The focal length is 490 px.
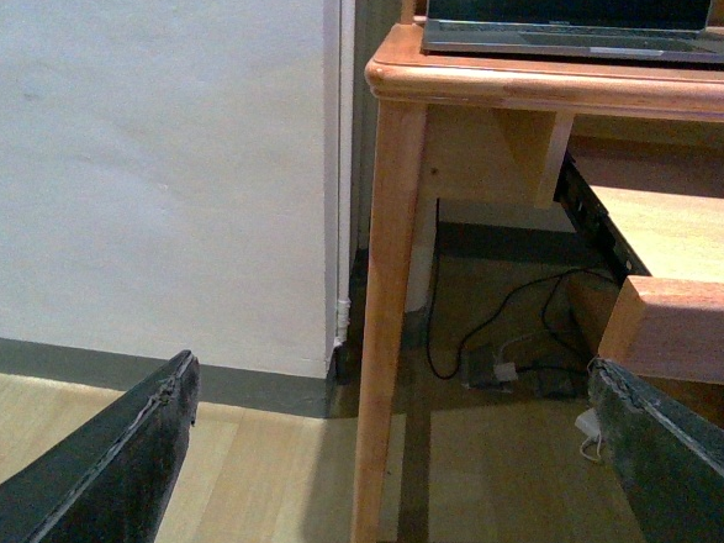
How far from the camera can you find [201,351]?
0.978 m

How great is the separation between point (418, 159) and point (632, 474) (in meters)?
0.331

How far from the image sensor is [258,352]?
96.4cm

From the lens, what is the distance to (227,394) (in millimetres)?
1025

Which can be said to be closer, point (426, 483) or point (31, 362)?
point (426, 483)

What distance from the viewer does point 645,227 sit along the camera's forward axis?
328 mm

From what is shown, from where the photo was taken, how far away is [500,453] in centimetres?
95.9

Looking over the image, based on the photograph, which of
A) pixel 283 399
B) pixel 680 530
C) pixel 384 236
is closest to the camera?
pixel 680 530

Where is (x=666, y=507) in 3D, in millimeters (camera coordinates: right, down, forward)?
(50, 39, 81)

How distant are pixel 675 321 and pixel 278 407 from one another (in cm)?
90.1

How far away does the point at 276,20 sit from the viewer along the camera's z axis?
0.644 meters

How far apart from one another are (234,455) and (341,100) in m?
0.673

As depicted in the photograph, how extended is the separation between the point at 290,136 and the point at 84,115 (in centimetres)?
32.2

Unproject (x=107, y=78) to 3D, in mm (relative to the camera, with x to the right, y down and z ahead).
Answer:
(-371, -282, 704)

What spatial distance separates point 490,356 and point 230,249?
672mm

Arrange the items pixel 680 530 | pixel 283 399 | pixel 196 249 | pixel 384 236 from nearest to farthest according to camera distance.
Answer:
pixel 680 530 < pixel 384 236 < pixel 196 249 < pixel 283 399

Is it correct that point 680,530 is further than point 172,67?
No

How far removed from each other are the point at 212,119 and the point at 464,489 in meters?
0.759

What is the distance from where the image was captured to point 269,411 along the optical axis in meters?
1.033

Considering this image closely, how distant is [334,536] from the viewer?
811mm

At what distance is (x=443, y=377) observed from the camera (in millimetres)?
1129

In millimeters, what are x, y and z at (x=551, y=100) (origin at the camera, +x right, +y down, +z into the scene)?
(136, -122, 353)

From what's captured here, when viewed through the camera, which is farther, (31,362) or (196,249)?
(31,362)
